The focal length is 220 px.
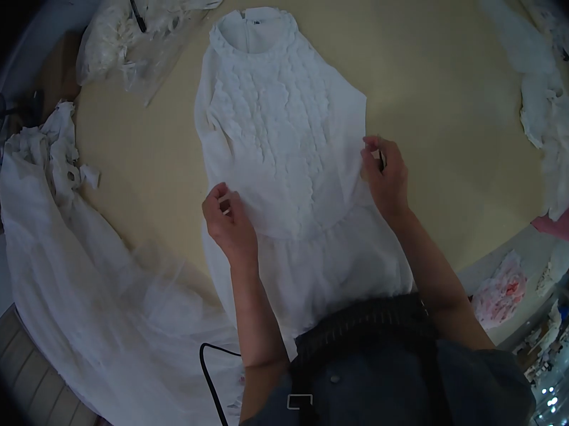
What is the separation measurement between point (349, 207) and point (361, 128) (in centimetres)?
15.4

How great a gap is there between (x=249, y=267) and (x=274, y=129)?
250 mm

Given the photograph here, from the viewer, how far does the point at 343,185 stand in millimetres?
397

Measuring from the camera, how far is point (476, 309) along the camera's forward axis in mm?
1210

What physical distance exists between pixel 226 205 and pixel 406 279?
0.433 m

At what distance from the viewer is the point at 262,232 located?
1.386 feet

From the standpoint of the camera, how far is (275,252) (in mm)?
432

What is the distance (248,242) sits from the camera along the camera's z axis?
334 mm

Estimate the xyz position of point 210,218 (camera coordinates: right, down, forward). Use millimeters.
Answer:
(-120, 8, 339)

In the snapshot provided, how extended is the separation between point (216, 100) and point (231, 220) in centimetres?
22.4

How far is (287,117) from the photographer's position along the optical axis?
0.376 m

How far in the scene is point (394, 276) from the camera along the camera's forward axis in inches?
16.89

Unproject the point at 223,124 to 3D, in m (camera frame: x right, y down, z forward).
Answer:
(-0.111, -0.159, 0.360)

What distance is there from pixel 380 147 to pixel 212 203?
0.288 meters

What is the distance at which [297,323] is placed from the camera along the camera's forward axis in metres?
0.463

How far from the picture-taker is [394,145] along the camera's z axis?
1.034 feet

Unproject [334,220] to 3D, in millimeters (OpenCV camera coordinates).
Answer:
(97, 15, 415)
